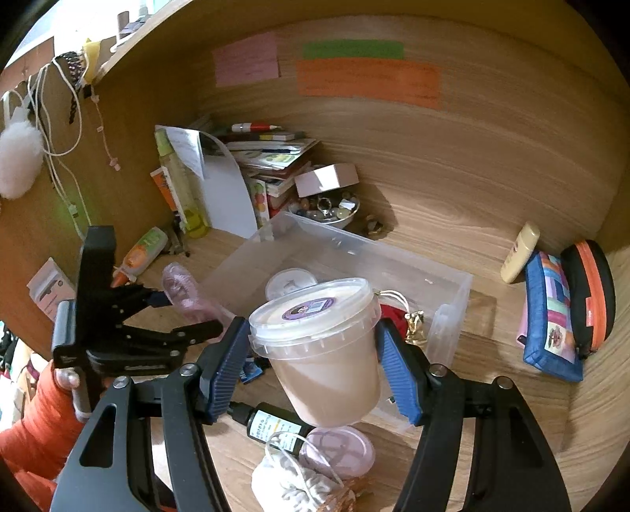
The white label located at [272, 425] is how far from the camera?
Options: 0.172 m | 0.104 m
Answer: 0.172 m
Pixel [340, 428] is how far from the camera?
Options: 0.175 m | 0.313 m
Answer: 0.175 m
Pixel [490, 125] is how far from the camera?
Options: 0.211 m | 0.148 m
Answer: 0.211 m
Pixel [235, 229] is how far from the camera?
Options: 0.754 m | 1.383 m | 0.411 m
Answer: 0.411 m
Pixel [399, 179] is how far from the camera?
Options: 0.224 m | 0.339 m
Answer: 0.339 m
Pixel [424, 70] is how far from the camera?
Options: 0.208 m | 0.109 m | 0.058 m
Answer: 0.208 m
